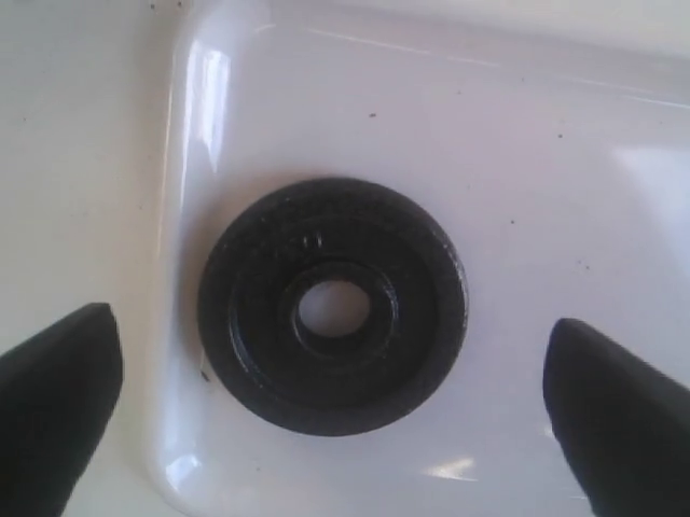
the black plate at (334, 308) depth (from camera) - 187mm
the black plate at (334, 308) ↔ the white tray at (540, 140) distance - 91mm
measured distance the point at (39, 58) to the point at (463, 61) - 135mm
